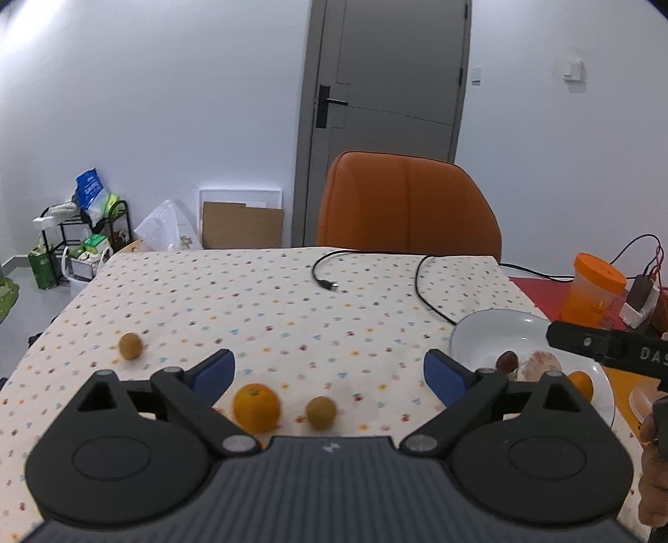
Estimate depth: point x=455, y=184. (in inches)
Approximately 26.5 in.
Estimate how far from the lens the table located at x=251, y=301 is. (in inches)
Approximately 14.7 in.
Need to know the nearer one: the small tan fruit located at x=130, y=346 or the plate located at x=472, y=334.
The small tan fruit.
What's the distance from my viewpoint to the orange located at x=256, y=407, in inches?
Approximately 8.2 in.
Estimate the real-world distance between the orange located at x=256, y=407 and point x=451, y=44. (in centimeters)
Approximately 189.6 cm.
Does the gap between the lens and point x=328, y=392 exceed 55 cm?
No.
